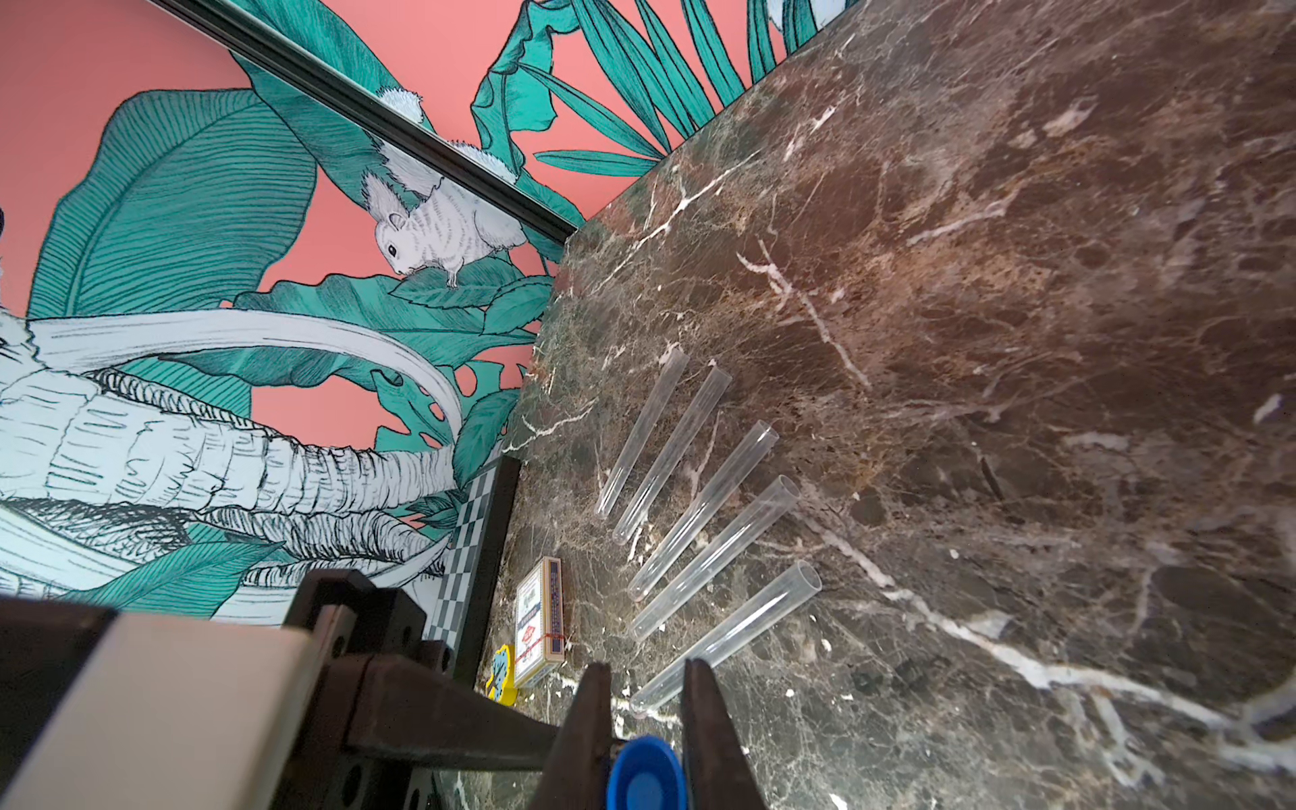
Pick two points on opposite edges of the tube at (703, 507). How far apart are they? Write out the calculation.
Real size ≈ 14.9 cm
Edges: (631, 597), (771, 426)
Apparent size = √((771 − 631)² + (597 − 426)²) = 221 px
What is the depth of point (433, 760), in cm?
12.3
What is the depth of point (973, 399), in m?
0.186
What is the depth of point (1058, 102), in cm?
19.4
